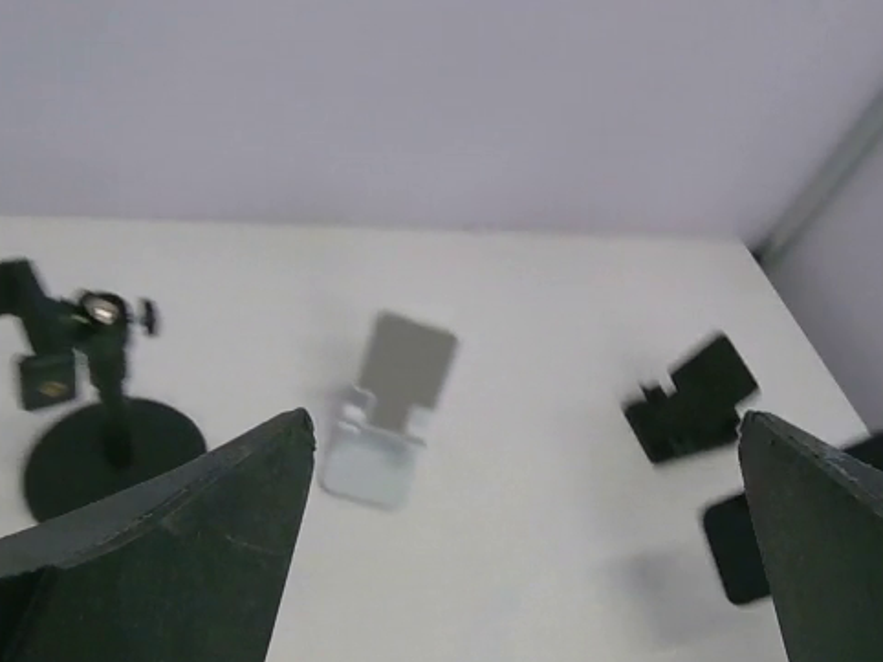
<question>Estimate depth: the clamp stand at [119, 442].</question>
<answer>45.6 cm</answer>
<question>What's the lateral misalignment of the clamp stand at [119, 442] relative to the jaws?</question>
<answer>26.3 cm to the left</answer>
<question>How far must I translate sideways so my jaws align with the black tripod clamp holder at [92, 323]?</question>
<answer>22.2 cm to the left</answer>
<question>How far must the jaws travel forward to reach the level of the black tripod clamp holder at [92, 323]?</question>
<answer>15.5 cm</answer>
